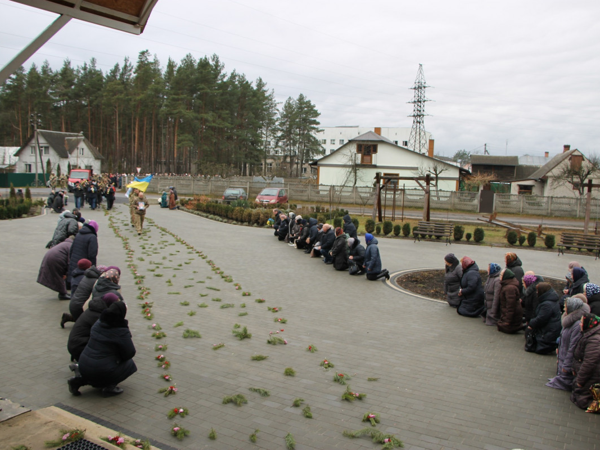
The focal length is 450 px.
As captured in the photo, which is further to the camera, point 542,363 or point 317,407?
point 542,363

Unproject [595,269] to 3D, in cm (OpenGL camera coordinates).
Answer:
(990, -150, -1520)

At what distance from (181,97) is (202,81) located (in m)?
3.54

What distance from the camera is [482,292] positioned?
9564 millimetres

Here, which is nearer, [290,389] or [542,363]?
[290,389]

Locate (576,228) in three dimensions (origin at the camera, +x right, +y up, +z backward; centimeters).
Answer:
(1722, -23, -2822)

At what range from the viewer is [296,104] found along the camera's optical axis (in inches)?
2953

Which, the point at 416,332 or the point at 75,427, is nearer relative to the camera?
the point at 75,427

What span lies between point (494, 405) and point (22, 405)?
18.4ft

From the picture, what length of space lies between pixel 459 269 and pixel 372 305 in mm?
2085

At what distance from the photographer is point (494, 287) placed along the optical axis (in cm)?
895

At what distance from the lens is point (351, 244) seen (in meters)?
13.5

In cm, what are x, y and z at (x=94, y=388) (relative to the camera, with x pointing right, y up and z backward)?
(-258, -206, -568)

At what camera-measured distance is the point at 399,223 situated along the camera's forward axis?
26542mm

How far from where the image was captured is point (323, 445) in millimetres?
4611

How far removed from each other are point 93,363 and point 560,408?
5.76 metres

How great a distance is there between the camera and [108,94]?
61103 millimetres

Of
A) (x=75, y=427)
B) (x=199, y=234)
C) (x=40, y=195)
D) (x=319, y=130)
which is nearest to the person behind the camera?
(x=75, y=427)

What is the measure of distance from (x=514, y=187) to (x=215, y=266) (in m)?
49.8

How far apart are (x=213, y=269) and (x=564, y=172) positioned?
42399mm

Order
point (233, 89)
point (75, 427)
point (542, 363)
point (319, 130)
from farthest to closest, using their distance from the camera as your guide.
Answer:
point (319, 130)
point (233, 89)
point (542, 363)
point (75, 427)

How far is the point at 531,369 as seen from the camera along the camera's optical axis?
6922 millimetres

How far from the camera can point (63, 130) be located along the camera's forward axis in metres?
66.6
